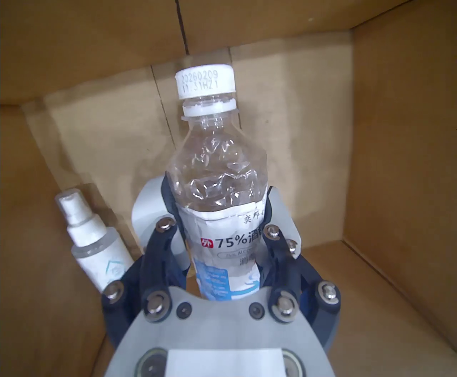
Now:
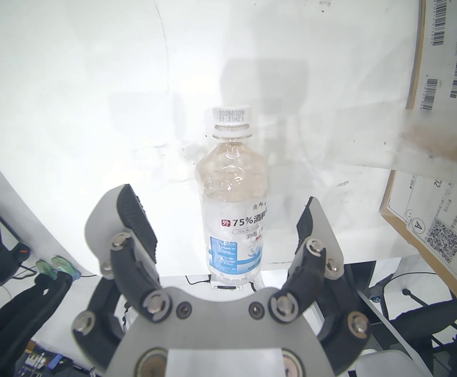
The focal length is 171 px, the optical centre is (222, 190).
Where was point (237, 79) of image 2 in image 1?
out of view
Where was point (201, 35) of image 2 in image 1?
out of view
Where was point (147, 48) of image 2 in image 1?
out of view
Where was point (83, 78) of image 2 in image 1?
out of view
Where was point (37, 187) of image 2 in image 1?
out of view
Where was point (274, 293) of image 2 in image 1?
on the gripper
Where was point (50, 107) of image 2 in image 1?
out of view
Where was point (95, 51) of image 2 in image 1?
out of view
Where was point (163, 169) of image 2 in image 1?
out of view
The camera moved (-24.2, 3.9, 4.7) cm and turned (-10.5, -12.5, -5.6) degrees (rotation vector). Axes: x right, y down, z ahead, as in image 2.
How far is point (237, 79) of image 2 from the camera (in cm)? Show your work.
Match in image 1: out of view, so can't triangulate
Depth by eye ~ 14.4 cm
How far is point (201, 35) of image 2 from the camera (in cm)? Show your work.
Match in image 1: out of view, so can't triangulate
Depth by eye ~ 12.9 cm
